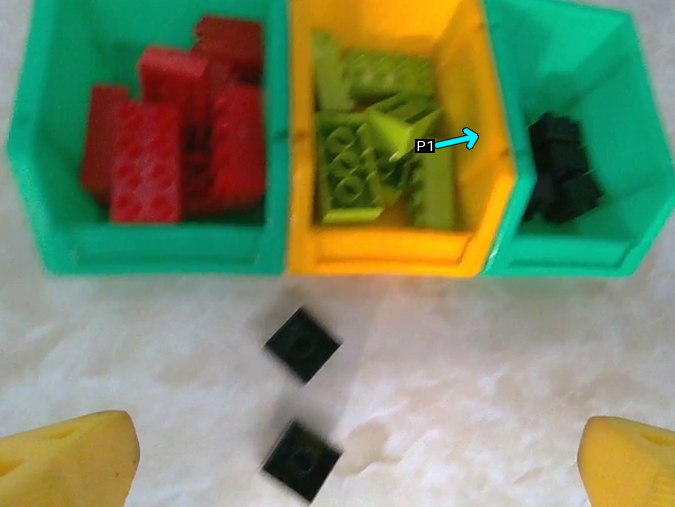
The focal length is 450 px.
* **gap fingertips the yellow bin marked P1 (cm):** 22.2
